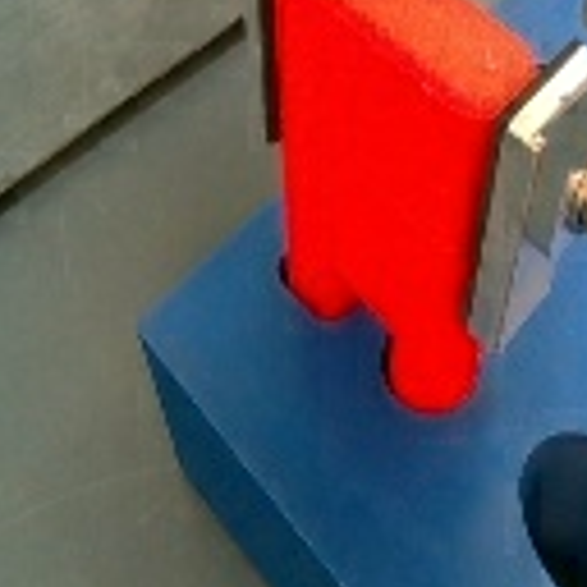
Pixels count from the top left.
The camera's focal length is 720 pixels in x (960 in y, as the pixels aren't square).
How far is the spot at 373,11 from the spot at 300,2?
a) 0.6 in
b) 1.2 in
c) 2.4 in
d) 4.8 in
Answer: a)
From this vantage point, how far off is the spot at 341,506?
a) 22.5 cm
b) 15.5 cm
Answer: b)
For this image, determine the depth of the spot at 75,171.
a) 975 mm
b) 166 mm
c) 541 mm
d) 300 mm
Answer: d)
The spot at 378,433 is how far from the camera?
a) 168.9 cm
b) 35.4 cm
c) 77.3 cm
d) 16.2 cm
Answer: d)
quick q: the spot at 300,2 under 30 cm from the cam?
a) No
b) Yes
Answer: b)
